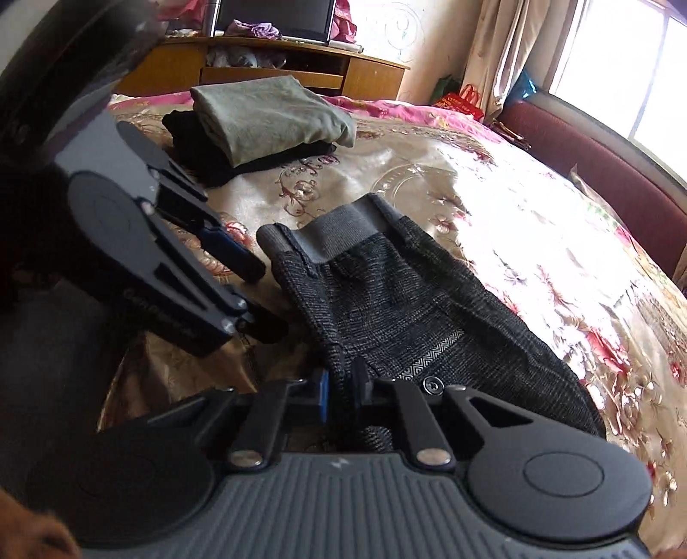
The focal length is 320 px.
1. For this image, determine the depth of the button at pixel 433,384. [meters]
0.196
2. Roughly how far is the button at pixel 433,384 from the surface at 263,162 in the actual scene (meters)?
0.340
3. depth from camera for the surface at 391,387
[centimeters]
9.1
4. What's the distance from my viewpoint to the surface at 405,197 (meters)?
0.415
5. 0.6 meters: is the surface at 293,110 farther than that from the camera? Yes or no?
no
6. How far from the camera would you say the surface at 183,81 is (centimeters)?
94.0
